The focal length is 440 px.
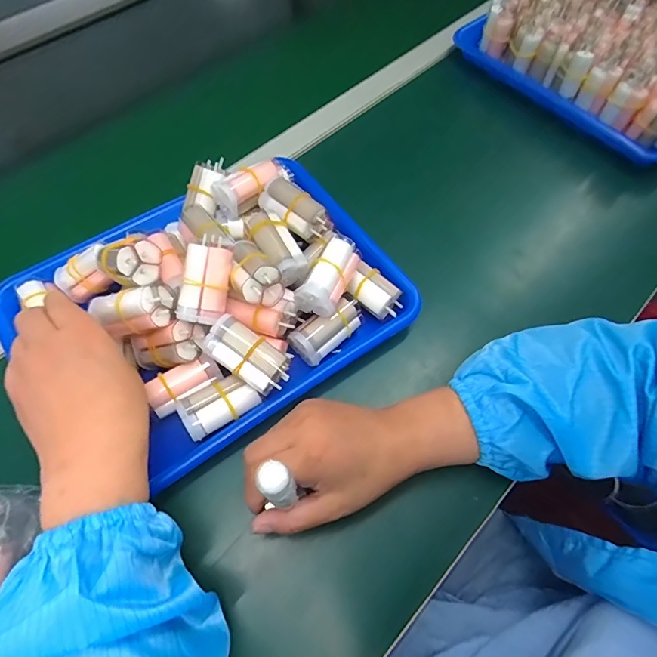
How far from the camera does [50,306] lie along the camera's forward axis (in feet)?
1.061

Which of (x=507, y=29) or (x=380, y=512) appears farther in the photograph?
(x=507, y=29)

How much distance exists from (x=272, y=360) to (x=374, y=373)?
0.115m

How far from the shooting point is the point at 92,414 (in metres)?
0.269

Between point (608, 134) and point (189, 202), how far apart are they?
0.512m

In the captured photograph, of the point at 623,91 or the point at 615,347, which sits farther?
the point at 623,91

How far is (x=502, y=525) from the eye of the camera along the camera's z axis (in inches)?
19.17

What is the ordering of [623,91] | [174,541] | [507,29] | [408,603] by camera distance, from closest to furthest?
[174,541] → [408,603] → [623,91] → [507,29]

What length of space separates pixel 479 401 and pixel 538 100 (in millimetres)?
479

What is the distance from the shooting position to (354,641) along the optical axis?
34.1 cm

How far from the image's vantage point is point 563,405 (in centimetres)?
31.8

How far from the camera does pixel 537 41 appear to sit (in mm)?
570

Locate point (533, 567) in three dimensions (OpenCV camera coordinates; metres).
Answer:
(0.207, 0.241, 0.439)

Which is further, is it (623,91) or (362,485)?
(623,91)

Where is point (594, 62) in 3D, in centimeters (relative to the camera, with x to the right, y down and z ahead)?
(32.7, -32.7, 53.5)

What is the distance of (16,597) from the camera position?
228 millimetres

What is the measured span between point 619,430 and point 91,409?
36.2cm

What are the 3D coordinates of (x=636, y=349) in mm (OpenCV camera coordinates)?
(226, 15, 320)

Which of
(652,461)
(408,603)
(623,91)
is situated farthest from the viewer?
(623,91)

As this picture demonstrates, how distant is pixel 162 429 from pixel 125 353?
0.254ft

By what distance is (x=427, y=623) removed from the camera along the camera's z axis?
1.336 feet

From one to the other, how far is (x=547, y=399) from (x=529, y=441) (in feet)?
0.109

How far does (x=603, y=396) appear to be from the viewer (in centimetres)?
32.6
